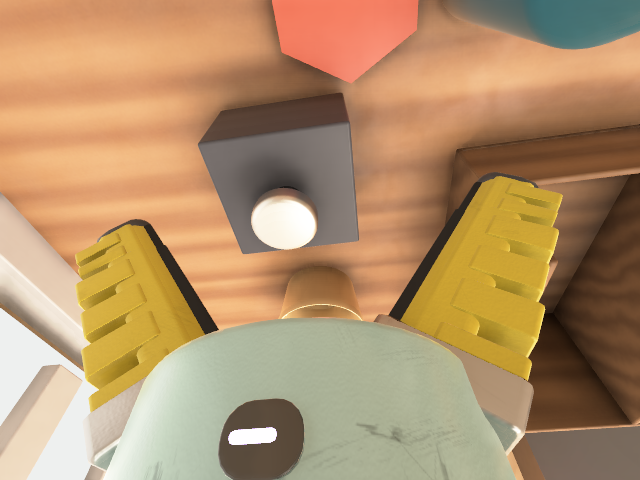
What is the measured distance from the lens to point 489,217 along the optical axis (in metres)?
0.084

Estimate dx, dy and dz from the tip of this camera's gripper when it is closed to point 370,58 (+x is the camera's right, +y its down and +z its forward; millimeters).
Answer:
(34, -109, 74)

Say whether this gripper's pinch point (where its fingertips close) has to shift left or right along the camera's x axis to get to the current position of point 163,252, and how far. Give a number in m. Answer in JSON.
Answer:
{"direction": "left", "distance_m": 0.046}

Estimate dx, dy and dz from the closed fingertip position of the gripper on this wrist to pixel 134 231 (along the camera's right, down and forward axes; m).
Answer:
(-0.060, 0.001, -0.014)

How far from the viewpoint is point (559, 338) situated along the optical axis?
1.171ft

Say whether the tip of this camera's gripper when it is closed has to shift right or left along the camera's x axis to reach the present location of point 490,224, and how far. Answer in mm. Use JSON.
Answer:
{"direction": "right", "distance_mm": 48}

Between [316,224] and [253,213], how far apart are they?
37 mm

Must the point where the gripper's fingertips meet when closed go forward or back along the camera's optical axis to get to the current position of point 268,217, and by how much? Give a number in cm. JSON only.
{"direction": "forward", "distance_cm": 5.9}

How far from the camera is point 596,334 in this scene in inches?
12.45

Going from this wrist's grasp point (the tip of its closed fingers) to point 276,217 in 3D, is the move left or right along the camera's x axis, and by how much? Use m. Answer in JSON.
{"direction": "left", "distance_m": 0.022}

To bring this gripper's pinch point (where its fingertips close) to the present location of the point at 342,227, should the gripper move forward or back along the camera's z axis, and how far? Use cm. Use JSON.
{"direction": "forward", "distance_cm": 10.3}

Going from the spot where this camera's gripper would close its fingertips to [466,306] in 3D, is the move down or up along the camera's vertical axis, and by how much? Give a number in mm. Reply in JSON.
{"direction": "down", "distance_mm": 17}

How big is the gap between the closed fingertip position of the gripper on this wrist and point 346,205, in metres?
0.095

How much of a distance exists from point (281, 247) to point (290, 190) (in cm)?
3.7

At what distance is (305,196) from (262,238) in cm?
3.7

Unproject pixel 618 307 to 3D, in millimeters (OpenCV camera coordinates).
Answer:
(276, 62, 286)

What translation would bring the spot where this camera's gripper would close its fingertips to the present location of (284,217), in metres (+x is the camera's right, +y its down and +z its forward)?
(-0.017, -0.009, 0.059)

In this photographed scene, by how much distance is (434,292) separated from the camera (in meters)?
0.068

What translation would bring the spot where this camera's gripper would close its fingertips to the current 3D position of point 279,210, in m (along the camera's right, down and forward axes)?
(-0.020, -0.013, 0.056)

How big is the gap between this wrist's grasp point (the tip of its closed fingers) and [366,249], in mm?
204
